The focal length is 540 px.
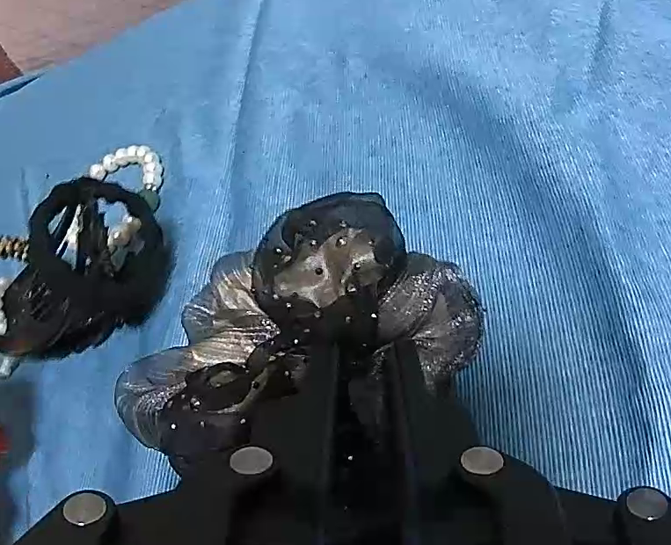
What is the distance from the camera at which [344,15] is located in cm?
27.8

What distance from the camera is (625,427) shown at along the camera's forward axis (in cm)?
11.7

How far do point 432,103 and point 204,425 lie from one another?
0.155 metres

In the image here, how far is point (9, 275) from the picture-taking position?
27.1 centimetres

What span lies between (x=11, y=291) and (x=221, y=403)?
154 mm

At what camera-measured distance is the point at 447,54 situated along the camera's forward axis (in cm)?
22.1

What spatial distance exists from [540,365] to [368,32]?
0.195 m

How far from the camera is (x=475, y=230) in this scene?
0.168 m

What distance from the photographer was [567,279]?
0.475ft

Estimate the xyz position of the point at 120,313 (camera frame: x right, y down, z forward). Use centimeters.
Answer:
(-8.9, 1.8, 21.1)

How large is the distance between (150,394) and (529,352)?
9.8 centimetres

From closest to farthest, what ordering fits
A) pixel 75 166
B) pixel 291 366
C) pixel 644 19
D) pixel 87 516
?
pixel 87 516
pixel 291 366
pixel 644 19
pixel 75 166

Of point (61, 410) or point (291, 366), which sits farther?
point (61, 410)

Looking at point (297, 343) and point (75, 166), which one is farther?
point (75, 166)

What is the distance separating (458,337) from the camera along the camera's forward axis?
0.113 metres

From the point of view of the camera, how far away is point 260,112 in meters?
0.254

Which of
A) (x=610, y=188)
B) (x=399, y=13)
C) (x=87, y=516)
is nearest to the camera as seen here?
(x=87, y=516)

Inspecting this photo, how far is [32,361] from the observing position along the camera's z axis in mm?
222

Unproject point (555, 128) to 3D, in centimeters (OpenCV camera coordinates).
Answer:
(7.8, -4.9, 17.4)

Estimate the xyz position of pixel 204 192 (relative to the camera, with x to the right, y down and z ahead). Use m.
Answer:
(-0.059, -0.036, 0.237)

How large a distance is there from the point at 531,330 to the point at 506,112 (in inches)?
3.48
